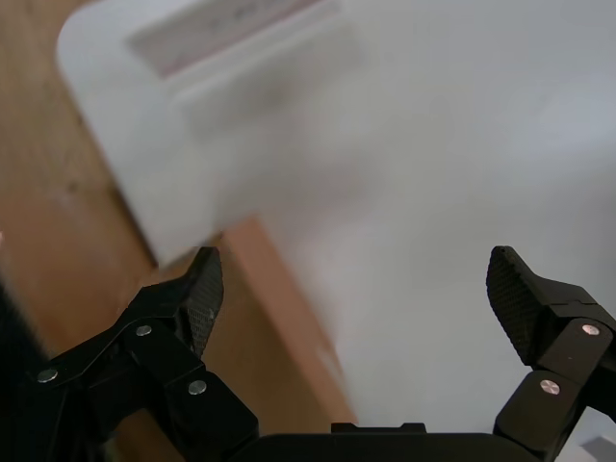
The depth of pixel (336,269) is 42.4 cm.
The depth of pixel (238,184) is 40.3 cm.
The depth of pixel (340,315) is 43.2 cm.
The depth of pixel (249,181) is 40.3 cm.
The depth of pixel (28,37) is 70.1 cm.
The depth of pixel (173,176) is 39.5 cm.
